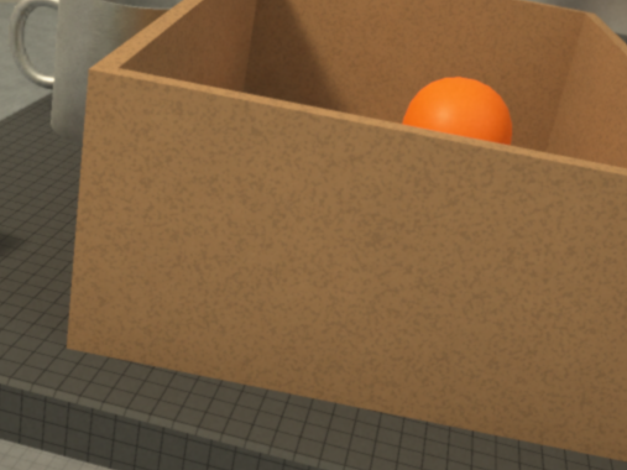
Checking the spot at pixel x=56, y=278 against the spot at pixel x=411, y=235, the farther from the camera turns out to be the spot at pixel x=56, y=278.
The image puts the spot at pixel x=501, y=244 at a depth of 33.7 centimetres.
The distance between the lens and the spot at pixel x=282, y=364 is 36.8 centimetres.
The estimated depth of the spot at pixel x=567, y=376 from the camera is 35.8 centimetres.
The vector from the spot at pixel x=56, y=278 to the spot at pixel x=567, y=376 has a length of 23.3 centimetres.
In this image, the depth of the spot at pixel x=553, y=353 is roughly 35.4 centimetres.
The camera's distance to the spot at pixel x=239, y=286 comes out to 35.5 centimetres.
